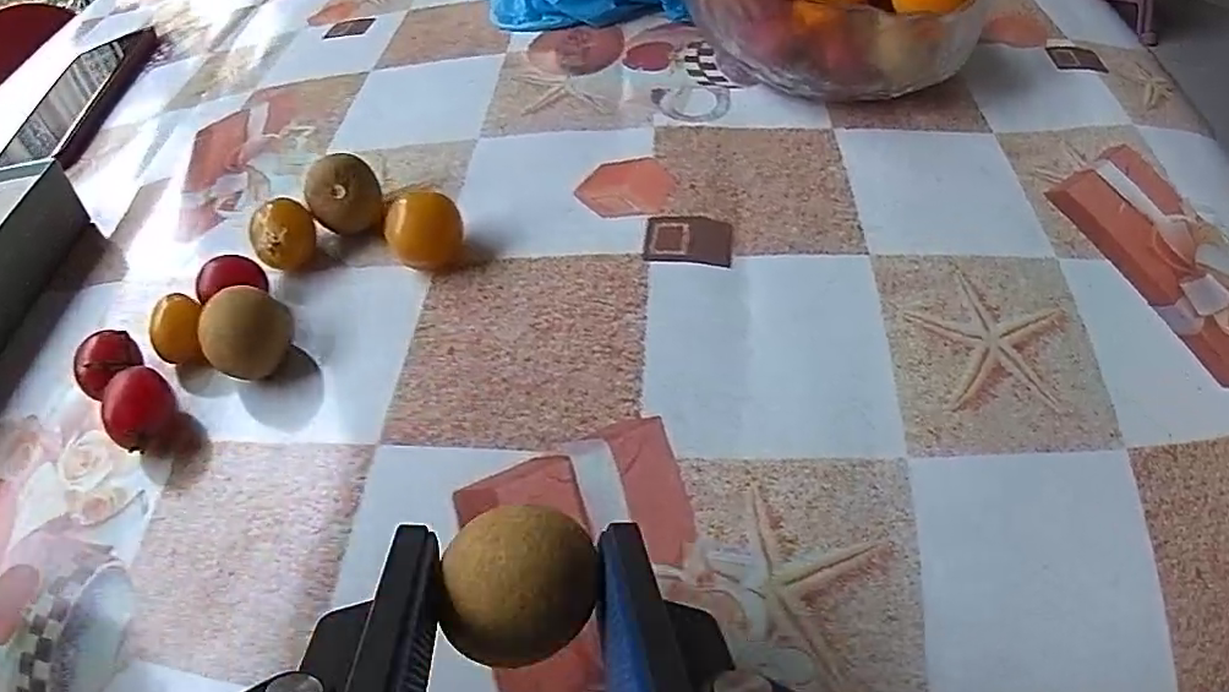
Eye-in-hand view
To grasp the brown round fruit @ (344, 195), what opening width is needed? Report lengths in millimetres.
Just about 26 mm.
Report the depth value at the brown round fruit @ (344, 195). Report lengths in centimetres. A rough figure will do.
It's about 23 cm away.
